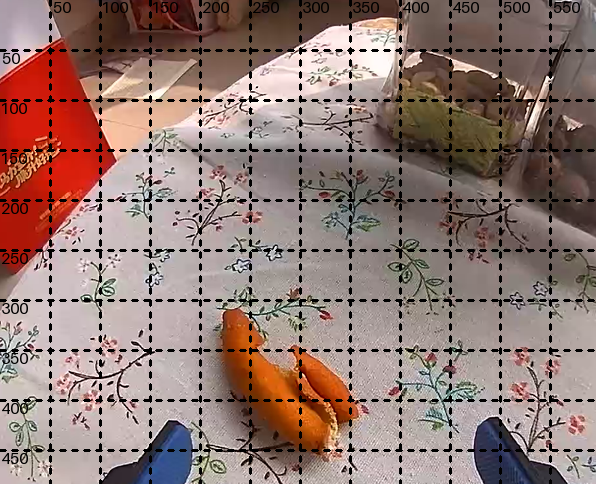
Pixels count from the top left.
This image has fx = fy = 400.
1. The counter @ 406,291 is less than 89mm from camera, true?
no
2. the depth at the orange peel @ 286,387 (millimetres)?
roughly 148mm
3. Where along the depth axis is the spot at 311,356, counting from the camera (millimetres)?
roughly 157mm
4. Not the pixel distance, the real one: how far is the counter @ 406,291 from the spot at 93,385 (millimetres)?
roughly 160mm
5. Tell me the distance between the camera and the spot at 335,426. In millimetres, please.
roughly 147mm
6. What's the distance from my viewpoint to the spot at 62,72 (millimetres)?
roughly 452mm
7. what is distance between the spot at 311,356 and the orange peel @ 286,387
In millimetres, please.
roughly 16mm
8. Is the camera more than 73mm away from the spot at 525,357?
yes
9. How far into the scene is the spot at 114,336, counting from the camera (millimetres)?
roughly 185mm
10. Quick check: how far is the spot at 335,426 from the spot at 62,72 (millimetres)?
roughly 556mm
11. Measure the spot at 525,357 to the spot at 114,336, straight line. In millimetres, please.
roughly 203mm
